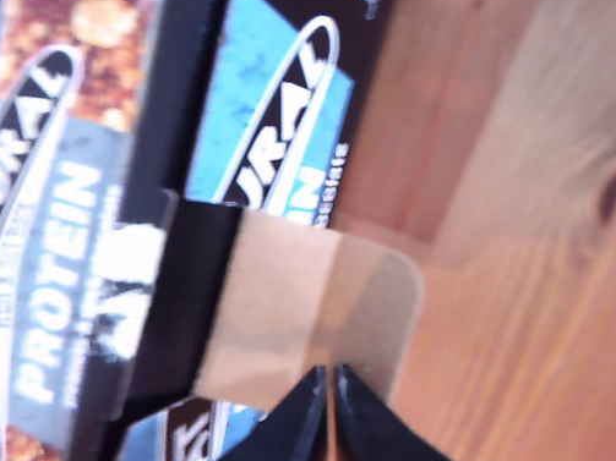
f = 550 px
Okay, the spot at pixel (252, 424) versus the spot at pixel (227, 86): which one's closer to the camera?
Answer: spot at pixel (227, 86)
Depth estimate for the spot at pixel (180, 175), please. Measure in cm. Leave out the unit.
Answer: 11.2
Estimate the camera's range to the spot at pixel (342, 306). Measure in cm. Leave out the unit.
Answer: 13.1
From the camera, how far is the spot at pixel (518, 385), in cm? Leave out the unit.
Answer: 16.8
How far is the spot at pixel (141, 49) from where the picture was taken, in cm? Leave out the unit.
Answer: 11.3
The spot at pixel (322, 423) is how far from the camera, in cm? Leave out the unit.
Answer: 10.6
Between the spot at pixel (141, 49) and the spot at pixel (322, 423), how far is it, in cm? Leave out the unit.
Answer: 8.2
